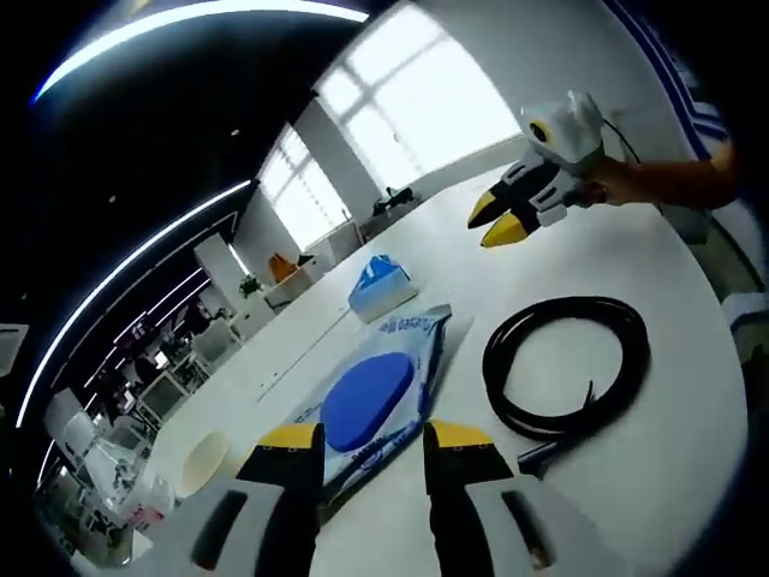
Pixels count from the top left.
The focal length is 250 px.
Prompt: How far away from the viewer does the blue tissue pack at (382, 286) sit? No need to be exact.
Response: 40cm

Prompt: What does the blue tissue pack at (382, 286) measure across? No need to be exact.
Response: 10cm

